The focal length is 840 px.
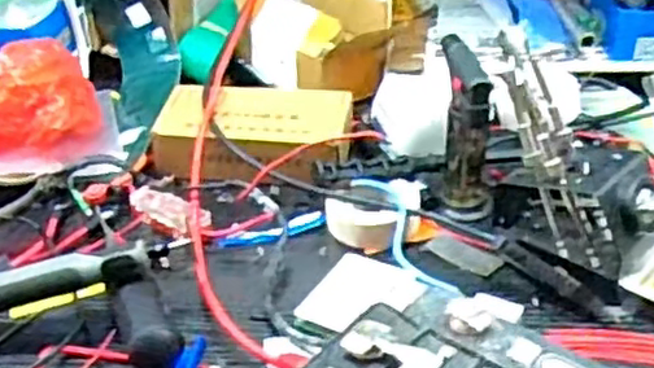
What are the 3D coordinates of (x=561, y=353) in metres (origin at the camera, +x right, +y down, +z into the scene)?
(0.099, 0.071, 0.356)

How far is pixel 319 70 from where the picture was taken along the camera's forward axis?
28.23 inches

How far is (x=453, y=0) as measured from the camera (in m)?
0.832

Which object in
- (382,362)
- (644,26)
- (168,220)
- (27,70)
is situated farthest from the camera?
(644,26)

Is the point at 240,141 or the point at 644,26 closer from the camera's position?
the point at 240,141

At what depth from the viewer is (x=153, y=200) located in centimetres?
61.9

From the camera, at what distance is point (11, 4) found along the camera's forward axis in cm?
76.0

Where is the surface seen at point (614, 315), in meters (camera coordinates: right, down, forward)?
(0.176, 0.081, 0.518)

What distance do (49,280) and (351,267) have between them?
186 mm

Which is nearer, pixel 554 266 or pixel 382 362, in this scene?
pixel 382 362

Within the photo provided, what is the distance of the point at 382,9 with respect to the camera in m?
0.755

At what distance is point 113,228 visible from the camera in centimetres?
61.6

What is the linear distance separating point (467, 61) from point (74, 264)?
0.287m

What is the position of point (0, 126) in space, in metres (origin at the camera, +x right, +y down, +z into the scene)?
(-0.250, -0.044, 0.634)

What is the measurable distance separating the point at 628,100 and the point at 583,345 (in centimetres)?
30.8

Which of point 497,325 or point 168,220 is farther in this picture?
point 168,220

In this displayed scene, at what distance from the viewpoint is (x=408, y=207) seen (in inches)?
22.98

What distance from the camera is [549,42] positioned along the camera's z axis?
74.0 cm

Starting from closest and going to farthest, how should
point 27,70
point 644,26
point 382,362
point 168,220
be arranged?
point 382,362 → point 168,220 → point 27,70 → point 644,26

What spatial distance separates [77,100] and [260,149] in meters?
0.167

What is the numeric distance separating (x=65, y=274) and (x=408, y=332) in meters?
0.226

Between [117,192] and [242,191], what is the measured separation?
4.06 inches

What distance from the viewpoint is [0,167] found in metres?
0.642
